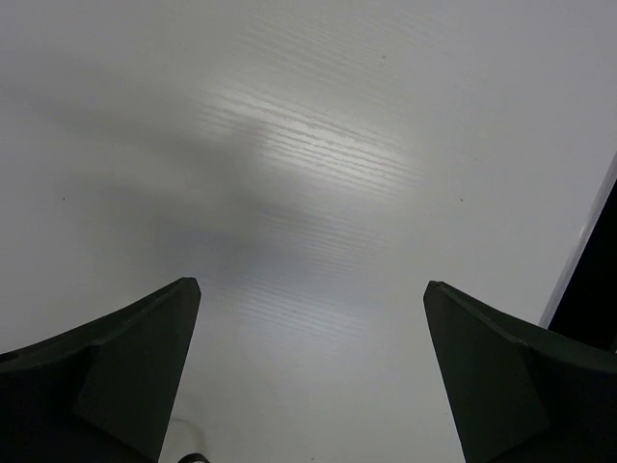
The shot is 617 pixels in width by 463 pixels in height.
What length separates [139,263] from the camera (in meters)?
0.259

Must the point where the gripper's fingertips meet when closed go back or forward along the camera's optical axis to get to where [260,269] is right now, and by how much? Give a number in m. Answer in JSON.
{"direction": "forward", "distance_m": 0.126}

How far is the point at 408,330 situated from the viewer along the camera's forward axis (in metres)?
0.309

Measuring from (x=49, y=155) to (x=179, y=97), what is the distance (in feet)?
0.289

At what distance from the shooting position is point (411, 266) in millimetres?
295

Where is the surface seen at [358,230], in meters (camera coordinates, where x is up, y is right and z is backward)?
(0.005, 0.031, -0.281)

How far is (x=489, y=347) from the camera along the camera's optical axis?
0.096 meters

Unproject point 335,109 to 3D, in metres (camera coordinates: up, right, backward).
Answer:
(0.086, 0.014, -0.257)

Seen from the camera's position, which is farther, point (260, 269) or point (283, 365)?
point (283, 365)

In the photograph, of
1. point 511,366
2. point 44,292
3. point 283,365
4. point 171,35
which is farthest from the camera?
point 283,365

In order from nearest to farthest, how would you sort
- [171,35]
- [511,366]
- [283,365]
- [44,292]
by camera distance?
[511,366] < [171,35] < [44,292] < [283,365]

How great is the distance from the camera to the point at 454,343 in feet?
0.390

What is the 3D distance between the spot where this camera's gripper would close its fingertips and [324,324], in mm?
153

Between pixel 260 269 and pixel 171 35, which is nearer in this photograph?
pixel 171 35

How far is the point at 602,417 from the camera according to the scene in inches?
2.31

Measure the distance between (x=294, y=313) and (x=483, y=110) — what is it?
0.205m

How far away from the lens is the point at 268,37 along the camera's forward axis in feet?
0.784

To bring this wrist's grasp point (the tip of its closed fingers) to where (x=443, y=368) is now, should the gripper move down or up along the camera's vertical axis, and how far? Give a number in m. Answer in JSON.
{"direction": "down", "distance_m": 0.024}

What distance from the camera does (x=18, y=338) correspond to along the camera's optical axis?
25.6 centimetres

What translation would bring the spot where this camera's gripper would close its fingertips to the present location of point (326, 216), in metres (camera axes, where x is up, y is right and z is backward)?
(0.036, 0.011, -0.125)

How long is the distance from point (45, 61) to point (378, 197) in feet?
0.739

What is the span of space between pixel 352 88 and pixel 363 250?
11.5 cm

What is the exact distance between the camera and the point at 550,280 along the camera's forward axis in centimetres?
32.2

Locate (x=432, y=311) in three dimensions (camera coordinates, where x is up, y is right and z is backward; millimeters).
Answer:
(-28, 44, -142)

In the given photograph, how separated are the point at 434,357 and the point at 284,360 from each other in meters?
0.127

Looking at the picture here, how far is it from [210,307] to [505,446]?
0.223 metres
